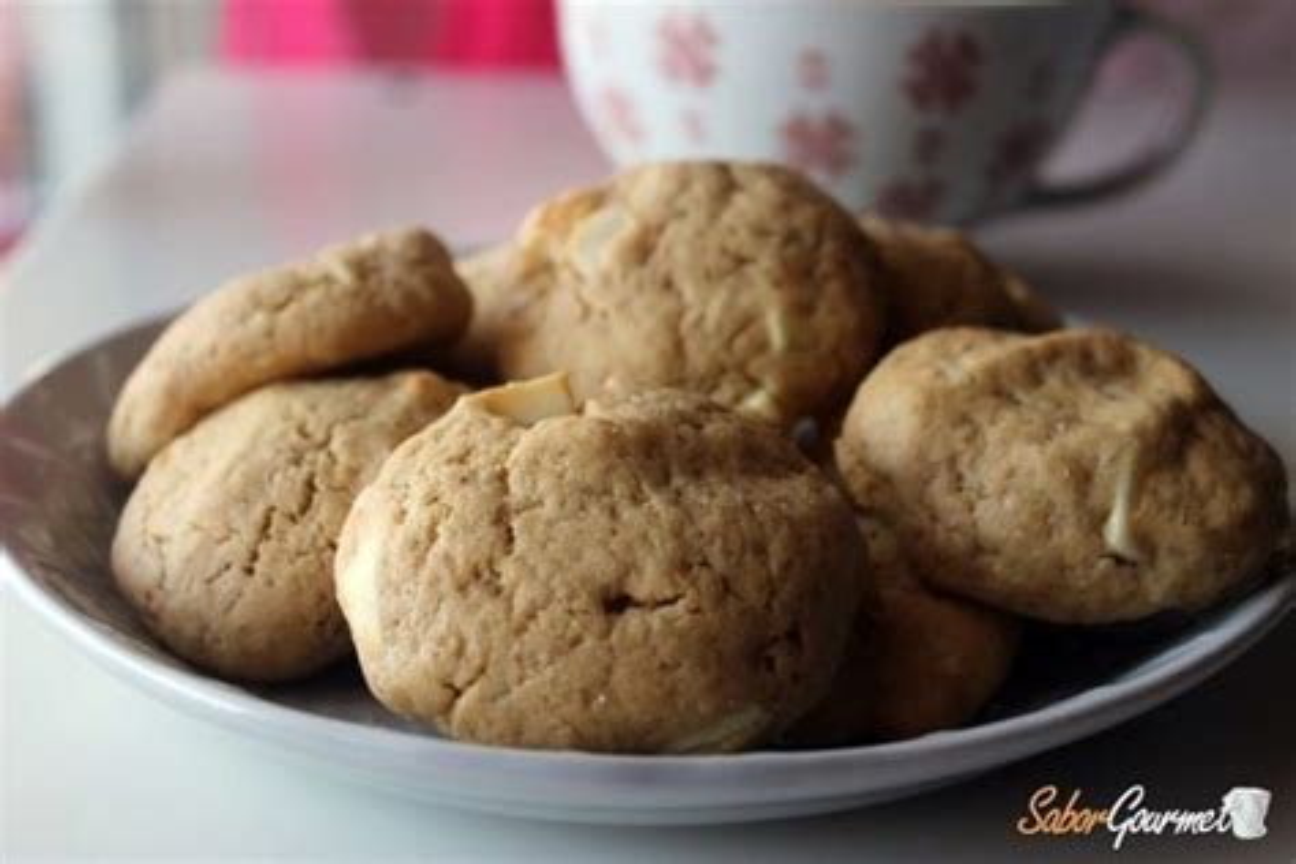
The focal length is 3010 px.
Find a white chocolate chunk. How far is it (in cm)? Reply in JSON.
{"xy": [362, 591], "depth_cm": 37.3}
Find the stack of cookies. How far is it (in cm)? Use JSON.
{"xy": [665, 474], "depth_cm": 37.6}
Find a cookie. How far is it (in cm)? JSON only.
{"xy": [597, 572], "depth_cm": 36.3}
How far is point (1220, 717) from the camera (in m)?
0.41
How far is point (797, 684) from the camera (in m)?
0.36
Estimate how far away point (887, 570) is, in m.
0.40
